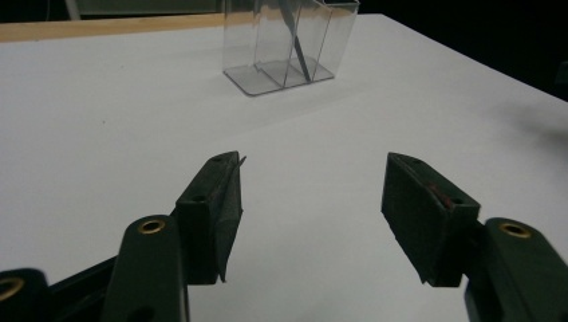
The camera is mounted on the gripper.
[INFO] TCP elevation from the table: 7.5 cm
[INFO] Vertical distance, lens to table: 15.4 cm
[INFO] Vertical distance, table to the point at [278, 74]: 2.0 cm
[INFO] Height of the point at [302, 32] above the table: 6.1 cm
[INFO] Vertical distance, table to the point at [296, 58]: 3.5 cm
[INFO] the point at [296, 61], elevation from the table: 3.2 cm
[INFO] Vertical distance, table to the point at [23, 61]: 0.0 cm
